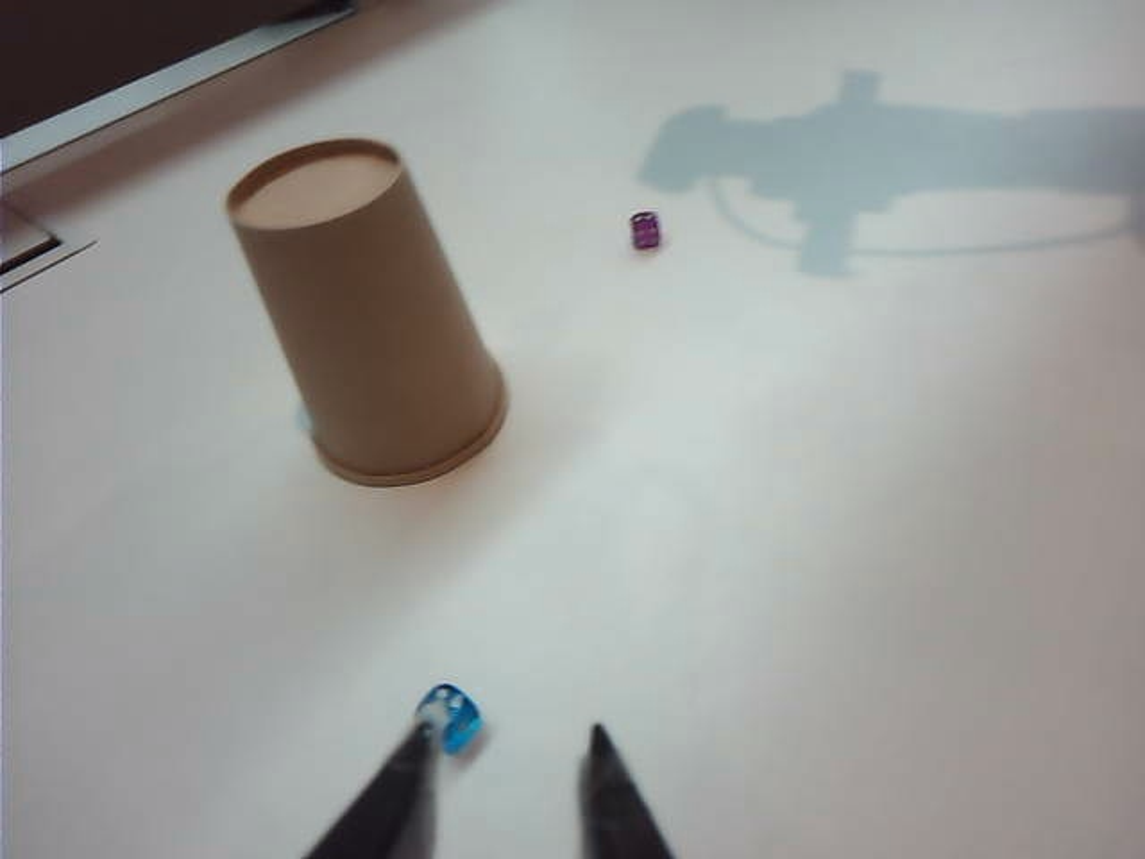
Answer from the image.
To drag a selection box from the center of the light blue die seen at <449, 718> to the center of the cup in top-origin pixel coordinates, would the y displacement be positive or negative?
(a) positive (b) negative
Answer: b
If paint floods the photo upward from the bottom, does the cup stay clear of it longer than the light blue die seen at <449, 718>?
(a) yes (b) no
Answer: a
Would moving the purple die seen at <646, 231> a bit to the left, as the camera sees it, bring it sideways closer to the cup?
(a) no (b) yes
Answer: b
A helper must lay a rope straight from the camera to one object. Which requires the shortest rope, the purple die seen at <646, 231> or the cup?
(a) the cup (b) the purple die
Answer: a
In the image, which direction should the purple die seen at <646, 231> be nudged to increase its distance from the light blue die seen at <449, 718>, right or left?
(a) left (b) right
Answer: b
If the true camera distance of the purple die seen at <646, 231> were mistakenly recorded as the distance of the cup, would the recorded value for the cup be too low or too high?
(a) too low (b) too high
Answer: b
